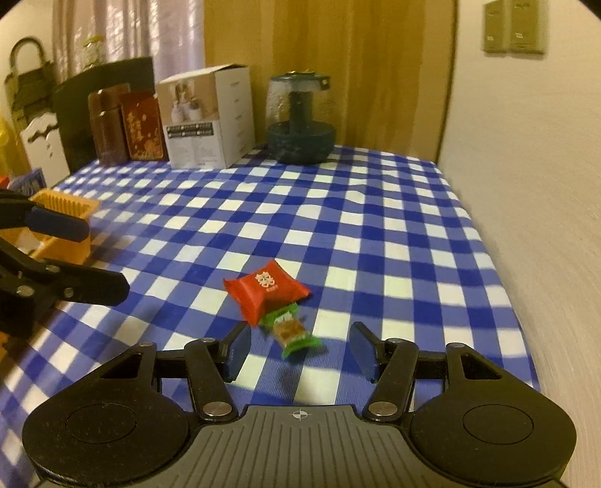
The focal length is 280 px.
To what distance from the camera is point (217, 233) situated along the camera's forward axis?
324 mm

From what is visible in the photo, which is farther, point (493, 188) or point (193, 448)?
point (493, 188)

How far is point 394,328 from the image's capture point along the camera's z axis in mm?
213

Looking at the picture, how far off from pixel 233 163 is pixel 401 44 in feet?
1.329

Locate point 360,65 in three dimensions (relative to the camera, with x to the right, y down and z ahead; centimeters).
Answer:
(11.6, -34.8, 46.2)

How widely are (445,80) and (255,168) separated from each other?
415 mm

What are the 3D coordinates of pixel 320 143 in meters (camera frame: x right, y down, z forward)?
(0.034, -0.173, 0.466)

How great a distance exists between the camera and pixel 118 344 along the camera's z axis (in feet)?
0.633

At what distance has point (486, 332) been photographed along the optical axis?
0.200 meters

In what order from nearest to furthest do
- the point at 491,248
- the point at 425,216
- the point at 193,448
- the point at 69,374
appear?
1. the point at 193,448
2. the point at 69,374
3. the point at 491,248
4. the point at 425,216

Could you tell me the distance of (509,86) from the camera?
23.6cm

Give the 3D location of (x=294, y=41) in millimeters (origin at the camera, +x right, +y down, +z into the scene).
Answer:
(-12, -400, 451)

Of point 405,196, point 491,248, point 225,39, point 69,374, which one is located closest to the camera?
point 69,374

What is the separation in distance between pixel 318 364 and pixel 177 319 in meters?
0.124

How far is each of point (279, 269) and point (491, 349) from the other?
0.659ft

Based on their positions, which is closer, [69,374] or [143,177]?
[69,374]

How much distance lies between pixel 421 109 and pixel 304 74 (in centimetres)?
24.9

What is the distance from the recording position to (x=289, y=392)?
17.1 centimetres

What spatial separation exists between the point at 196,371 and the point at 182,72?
1686 millimetres

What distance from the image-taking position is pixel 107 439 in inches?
1.45

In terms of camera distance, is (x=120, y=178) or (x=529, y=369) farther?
(x=120, y=178)

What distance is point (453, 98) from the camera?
0.440 metres

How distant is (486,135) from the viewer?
1.040 ft
